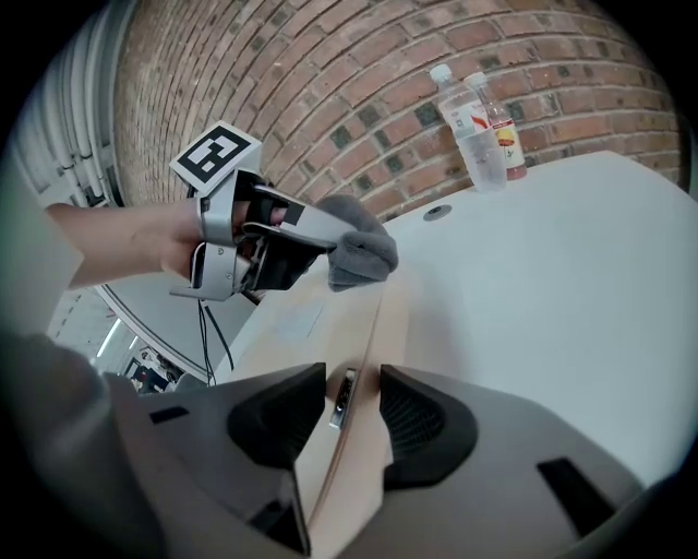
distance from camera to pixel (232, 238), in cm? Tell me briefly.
The depth of pixel (232, 238) is 11 cm.
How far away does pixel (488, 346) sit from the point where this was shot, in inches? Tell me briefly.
From the lens, pixel (488, 346) is about 4 in away.
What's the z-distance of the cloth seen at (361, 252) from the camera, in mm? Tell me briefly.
The estimated depth of the cloth seen at (361, 252) from the camera is 158 mm.
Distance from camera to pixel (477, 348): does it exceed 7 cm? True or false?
True.
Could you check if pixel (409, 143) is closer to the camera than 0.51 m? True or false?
True.
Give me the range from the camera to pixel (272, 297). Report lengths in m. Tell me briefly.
Pixel (272, 297) sits 0.62 m from the camera.
